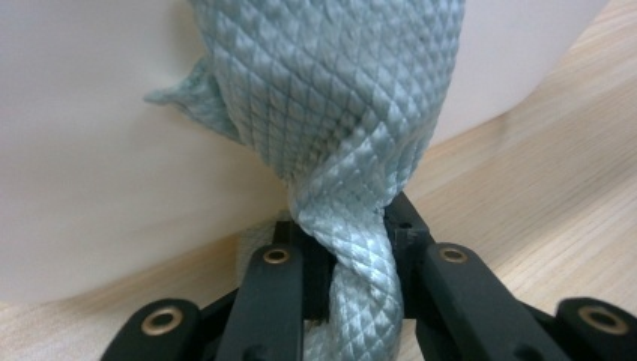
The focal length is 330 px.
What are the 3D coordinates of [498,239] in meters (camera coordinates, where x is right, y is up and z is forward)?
(0.075, -0.025, 0.135)

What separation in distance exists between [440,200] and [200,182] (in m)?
0.10

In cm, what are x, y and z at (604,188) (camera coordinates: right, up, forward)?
(13.2, -0.4, 15.0)

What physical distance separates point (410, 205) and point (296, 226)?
0.106ft

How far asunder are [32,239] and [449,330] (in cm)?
9.2

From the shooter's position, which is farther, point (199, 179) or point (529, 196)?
point (529, 196)

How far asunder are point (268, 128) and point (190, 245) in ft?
0.25

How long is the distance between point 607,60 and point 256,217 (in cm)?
23.6

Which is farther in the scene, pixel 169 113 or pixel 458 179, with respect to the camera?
pixel 458 179

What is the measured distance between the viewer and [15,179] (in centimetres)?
6.2

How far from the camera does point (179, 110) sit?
0.07 metres

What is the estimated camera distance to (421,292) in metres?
0.07

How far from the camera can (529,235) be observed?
0.14m

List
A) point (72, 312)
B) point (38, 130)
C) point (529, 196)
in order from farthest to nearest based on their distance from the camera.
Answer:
point (529, 196), point (72, 312), point (38, 130)

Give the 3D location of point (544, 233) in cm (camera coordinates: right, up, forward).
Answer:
(9.6, -2.2, 13.7)

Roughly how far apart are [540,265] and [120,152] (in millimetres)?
149

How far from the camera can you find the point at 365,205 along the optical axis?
7.7 cm

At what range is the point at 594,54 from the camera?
0.20m

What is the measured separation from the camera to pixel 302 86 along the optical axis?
5.9cm

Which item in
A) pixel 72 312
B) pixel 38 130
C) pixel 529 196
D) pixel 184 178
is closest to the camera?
pixel 38 130

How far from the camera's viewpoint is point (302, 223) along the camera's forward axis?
0.07 m

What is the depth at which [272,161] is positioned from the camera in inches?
2.93
